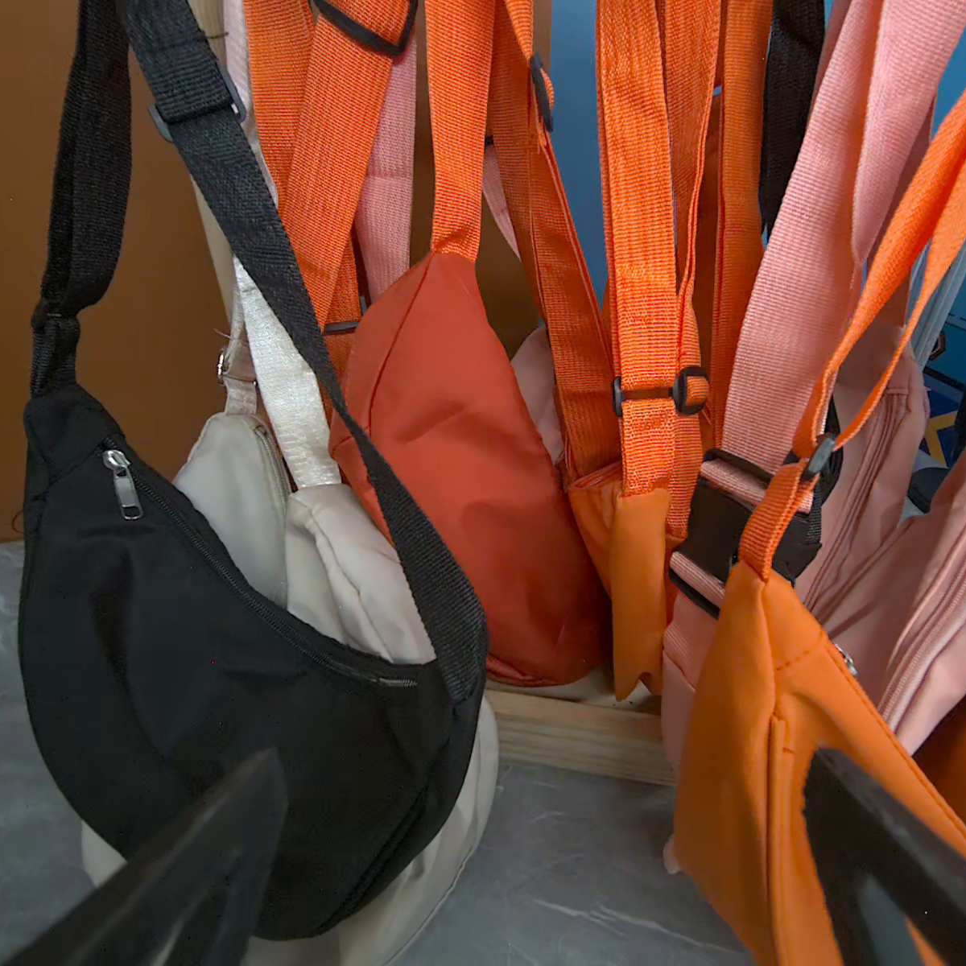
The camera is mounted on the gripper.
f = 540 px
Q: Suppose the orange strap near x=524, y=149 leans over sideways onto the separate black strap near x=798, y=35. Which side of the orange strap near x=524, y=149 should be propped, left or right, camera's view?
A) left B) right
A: B
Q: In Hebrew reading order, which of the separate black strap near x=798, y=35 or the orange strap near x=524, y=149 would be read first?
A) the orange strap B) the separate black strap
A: B
